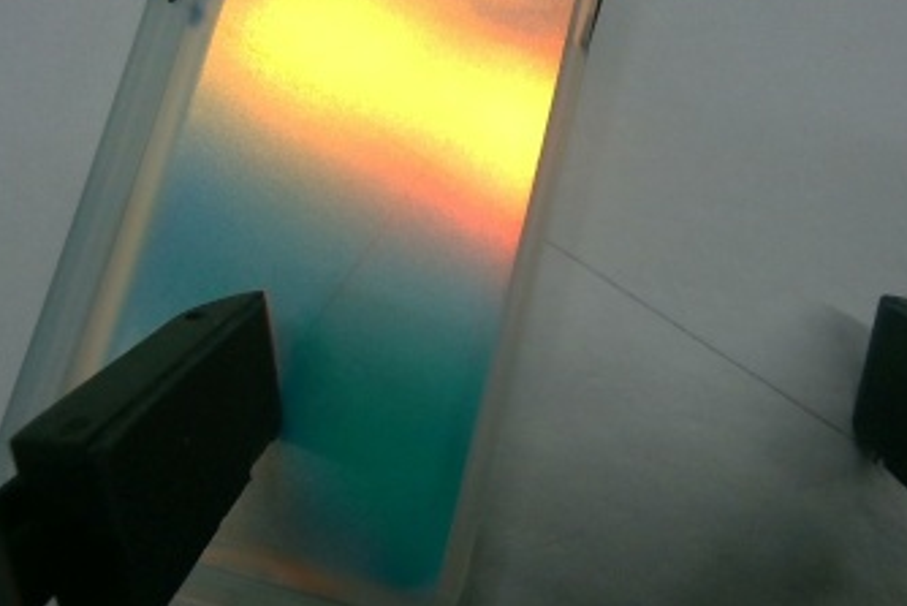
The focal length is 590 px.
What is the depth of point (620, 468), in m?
0.095
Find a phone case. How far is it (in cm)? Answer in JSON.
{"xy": [324, 158], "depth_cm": 10.3}
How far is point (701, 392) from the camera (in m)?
0.096
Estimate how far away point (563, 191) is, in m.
0.101
